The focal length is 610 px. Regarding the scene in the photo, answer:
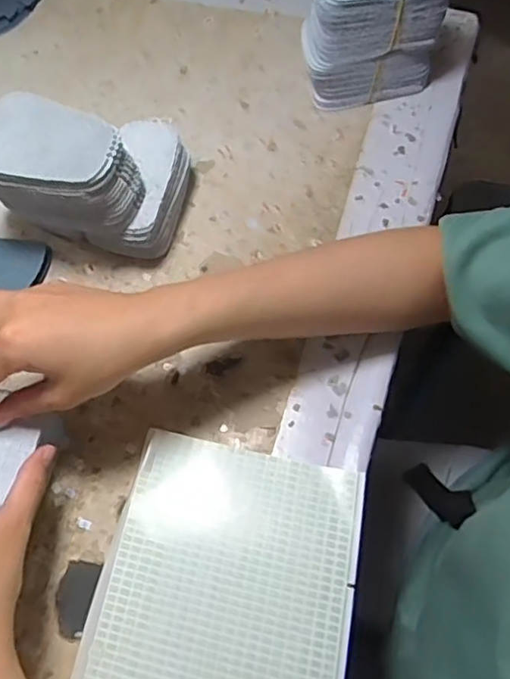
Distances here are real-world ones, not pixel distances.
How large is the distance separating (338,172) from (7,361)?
1.047ft

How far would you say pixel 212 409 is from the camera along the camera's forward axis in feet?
1.417

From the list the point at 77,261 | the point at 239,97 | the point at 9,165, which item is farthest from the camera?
the point at 239,97

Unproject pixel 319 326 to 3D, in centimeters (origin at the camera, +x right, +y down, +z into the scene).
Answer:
(4.0, -0.9, 39.6)

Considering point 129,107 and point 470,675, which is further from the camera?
point 129,107

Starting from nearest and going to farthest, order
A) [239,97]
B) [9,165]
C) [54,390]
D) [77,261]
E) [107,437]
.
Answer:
1. [54,390]
2. [9,165]
3. [107,437]
4. [77,261]
5. [239,97]

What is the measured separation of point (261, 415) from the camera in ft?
1.401

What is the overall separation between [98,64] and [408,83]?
0.299 m

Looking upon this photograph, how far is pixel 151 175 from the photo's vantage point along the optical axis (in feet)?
1.467

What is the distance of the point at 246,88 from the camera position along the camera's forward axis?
0.556m

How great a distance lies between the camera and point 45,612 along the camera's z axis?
0.380 m

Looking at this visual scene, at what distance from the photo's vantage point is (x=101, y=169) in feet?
1.259

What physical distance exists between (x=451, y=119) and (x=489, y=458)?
299mm

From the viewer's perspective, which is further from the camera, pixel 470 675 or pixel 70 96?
pixel 70 96

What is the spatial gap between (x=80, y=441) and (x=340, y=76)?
361 millimetres

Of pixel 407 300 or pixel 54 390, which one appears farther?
pixel 407 300

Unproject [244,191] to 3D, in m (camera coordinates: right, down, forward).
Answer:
(-0.009, -0.126, 0.506)

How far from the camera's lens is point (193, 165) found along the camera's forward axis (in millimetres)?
523

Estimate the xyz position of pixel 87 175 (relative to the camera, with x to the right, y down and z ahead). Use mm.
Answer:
(-109, -107, 380)

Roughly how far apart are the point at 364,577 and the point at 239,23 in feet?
1.815

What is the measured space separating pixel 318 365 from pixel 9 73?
43.6cm

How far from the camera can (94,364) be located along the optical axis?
33.3 cm

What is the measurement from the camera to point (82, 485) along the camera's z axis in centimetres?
41.2
